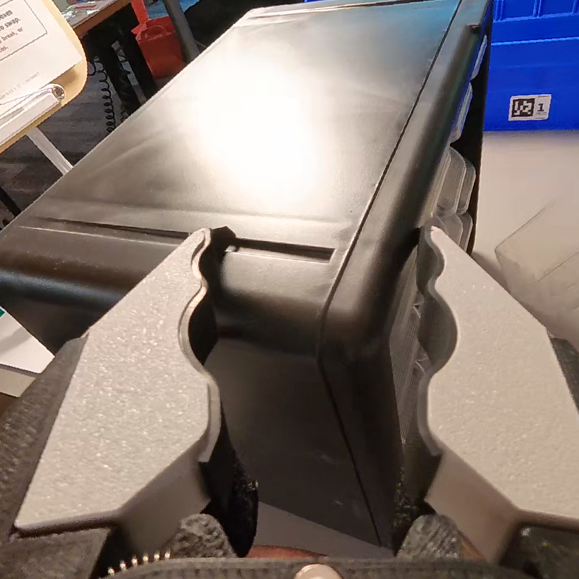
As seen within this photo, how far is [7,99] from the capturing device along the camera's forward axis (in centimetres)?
42.9

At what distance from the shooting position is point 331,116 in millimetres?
191

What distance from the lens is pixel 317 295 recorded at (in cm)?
12.8

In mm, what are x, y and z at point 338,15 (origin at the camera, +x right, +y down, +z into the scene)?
(30, -160, 266)

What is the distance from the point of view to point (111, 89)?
2.692 metres

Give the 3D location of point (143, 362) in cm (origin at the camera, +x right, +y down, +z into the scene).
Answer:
(-2.7, 1.4, 8.8)

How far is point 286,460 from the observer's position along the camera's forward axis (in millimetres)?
205

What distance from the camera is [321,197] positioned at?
156mm

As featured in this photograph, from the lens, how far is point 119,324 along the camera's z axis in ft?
0.323

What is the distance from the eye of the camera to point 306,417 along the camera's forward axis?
0.516 feet

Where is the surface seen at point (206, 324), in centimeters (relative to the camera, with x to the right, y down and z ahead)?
(-1.9, 0.8, 10.9)

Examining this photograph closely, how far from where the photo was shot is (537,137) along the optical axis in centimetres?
49.6
